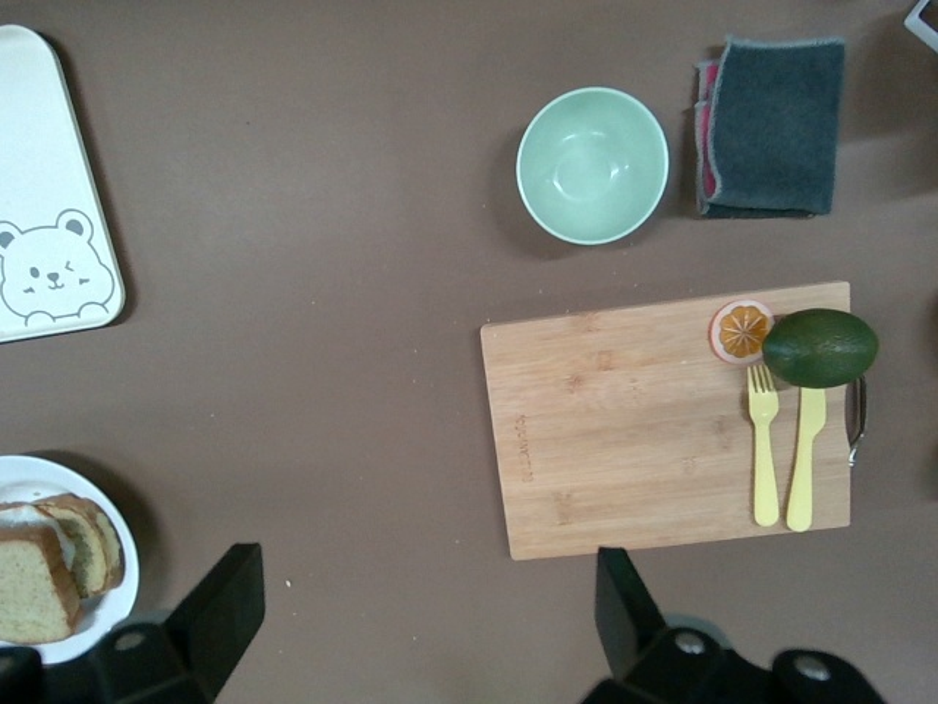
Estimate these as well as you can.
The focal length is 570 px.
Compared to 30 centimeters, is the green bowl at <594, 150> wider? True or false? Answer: False.
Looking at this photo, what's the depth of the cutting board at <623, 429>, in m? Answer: The camera is 0.530 meters from the cutting board at <623, 429>.
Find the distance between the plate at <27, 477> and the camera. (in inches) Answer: 22.1 inches from the camera.
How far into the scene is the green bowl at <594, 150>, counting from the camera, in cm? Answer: That's 48.1 centimeters.
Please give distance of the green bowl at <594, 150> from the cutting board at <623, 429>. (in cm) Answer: They're about 25.1 centimeters apart.
